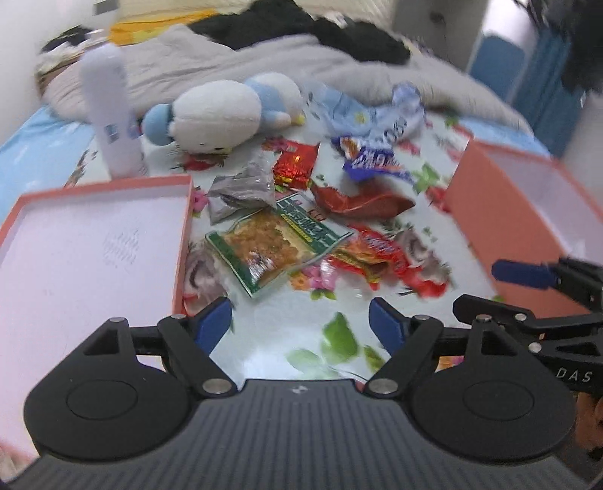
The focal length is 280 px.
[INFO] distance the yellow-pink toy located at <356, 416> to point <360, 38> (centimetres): Yellow-pink toy not visible.
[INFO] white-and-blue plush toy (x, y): <226, 109>
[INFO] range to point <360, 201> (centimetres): 35
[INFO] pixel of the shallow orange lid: <181, 241>
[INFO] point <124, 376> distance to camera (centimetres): 5
